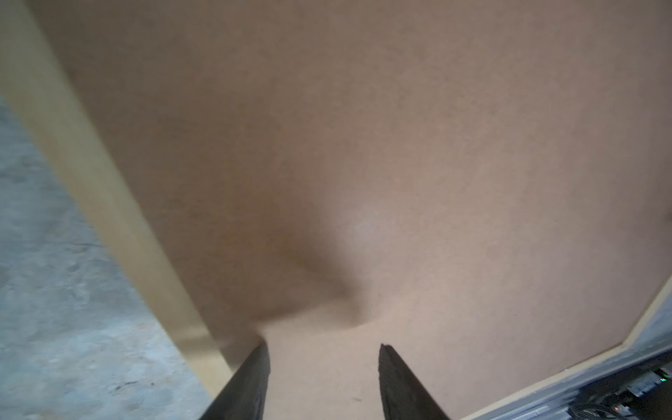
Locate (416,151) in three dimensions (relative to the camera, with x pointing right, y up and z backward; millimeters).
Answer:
(32, 23, -82)

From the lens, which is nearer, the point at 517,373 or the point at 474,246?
the point at 474,246

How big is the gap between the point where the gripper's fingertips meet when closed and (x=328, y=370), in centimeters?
4.7

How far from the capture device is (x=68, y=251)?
0.079 m

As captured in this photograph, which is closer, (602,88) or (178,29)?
(178,29)

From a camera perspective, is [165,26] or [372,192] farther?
[372,192]

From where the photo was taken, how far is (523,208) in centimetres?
10.5

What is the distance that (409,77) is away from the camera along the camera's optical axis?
7.2 cm

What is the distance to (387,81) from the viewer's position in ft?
0.235

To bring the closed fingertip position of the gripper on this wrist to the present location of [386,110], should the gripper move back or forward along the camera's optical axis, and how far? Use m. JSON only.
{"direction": "back", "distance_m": 0.019}

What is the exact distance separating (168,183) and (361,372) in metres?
0.134

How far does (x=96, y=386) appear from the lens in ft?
0.349

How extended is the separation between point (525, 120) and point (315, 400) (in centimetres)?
16.6

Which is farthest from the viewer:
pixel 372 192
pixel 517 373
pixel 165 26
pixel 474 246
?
pixel 517 373

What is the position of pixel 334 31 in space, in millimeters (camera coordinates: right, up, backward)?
(3, 49, -65)

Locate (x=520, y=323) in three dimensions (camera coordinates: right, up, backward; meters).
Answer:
(0.125, -0.060, -0.149)

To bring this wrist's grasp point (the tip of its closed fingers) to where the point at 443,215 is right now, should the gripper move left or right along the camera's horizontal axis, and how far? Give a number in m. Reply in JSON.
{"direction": "right", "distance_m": 0.050}

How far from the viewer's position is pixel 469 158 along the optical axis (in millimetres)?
88

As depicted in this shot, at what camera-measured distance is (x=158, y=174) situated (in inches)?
2.97

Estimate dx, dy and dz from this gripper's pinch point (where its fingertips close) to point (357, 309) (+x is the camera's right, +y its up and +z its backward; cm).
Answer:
(1.7, 1.0, -2.2)

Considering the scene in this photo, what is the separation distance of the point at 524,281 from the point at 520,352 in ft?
0.248

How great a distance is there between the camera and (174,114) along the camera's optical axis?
7.0 cm

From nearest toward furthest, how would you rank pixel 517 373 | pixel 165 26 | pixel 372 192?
pixel 165 26 < pixel 372 192 < pixel 517 373

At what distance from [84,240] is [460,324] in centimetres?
17.5

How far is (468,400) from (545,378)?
0.080 metres

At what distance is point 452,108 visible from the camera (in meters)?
0.078

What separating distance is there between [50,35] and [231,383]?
0.098 m
